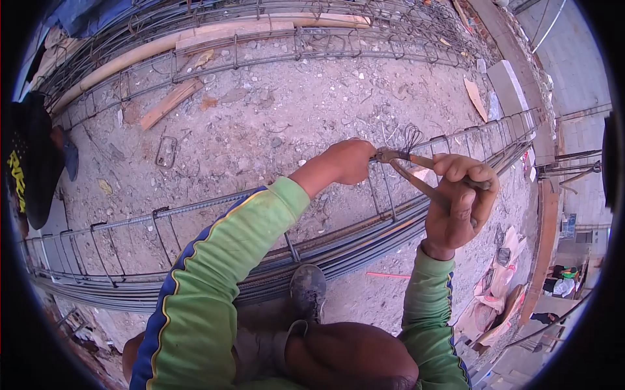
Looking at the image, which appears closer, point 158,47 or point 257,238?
point 257,238

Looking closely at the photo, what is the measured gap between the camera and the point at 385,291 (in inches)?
22.10

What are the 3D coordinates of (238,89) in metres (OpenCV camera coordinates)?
(-0.240, -0.240, 0.583)

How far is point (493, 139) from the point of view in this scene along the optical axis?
0.844 metres

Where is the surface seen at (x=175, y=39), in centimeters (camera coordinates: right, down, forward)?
(-47.2, -42.8, 46.1)

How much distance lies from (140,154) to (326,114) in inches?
25.33

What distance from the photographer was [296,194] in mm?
255

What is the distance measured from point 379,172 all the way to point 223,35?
2.317ft

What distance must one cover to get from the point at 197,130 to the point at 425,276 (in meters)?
0.674

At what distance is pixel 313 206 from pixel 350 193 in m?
0.126

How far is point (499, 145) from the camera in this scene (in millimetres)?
825

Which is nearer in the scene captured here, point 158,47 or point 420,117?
point 158,47

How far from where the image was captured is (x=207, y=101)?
1.829 ft

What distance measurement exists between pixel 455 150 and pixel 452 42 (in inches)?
29.69

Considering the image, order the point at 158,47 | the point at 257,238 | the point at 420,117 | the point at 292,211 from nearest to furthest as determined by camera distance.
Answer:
the point at 257,238 < the point at 292,211 < the point at 158,47 < the point at 420,117

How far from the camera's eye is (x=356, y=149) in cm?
32.6

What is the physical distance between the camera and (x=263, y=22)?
0.558 m

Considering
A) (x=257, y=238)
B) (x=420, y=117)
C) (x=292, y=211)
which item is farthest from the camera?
(x=420, y=117)

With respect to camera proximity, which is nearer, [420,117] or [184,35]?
[184,35]

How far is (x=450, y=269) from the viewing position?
21.7cm

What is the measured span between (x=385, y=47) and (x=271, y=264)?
35.85 inches

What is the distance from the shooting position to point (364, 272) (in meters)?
0.562

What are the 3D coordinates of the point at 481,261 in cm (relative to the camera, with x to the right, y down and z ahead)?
(90.1, 52.5, 68.2)
